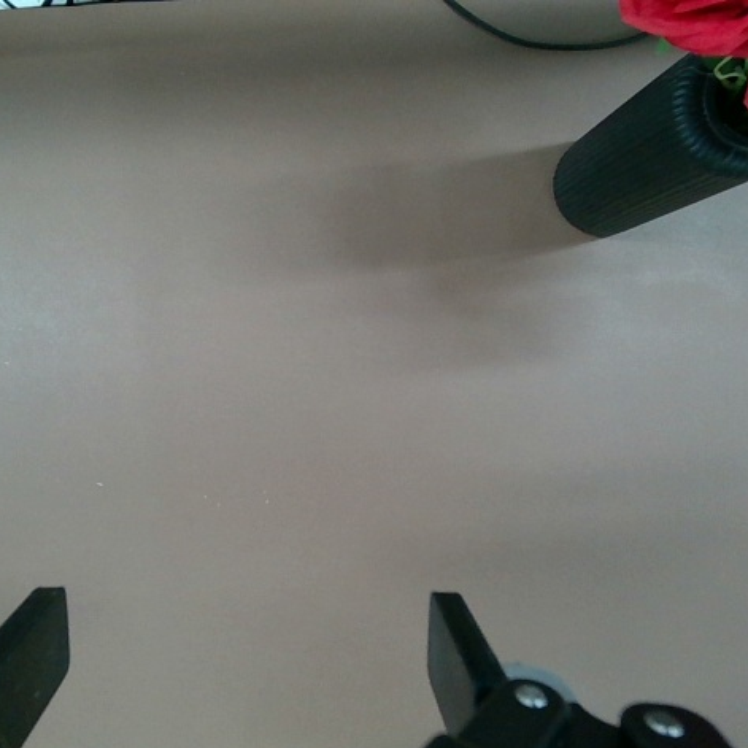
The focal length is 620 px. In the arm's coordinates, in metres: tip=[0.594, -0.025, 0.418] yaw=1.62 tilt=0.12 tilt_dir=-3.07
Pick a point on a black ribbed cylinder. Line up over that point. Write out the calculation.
Black ribbed cylinder: at (666, 151)
Spot straight below the gripper: (281, 448)
Gap right in the image ≈ 0.268 m
Gap up in the image ≈ 0.214 m
Image right, in the arm's axes = (cos(yaw), sin(yaw)) = (cos(1.62), sin(1.62)) = (-0.049, 0.999)
Image up, in the arm's axes = (-sin(yaw), cos(yaw)) = (-0.999, -0.049)
Move = gap right · image right + gap up · image up = 0.268 · (-0.049, 0.999) + 0.214 · (-0.999, -0.049) = (-0.227, 0.257) m
Target = tip + move = (0.594, -0.025) + (-0.227, 0.257) = (0.367, 0.232) m
Length of the move = √((-0.227)² + 0.257²) = 0.343 m
Lined up before moving (within 0.02 m)? 0.343 ≥ 0.02, so no
